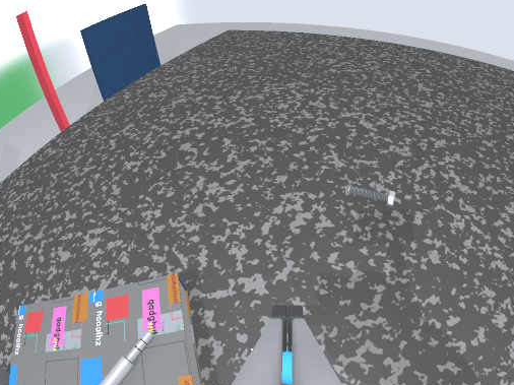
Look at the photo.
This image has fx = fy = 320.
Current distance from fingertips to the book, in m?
0.185

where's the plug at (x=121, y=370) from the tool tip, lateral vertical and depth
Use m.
left by 0.124 / down by 0.067 / forward by 0.029

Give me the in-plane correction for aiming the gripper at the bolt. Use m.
right by 0.097 / up by 0.053

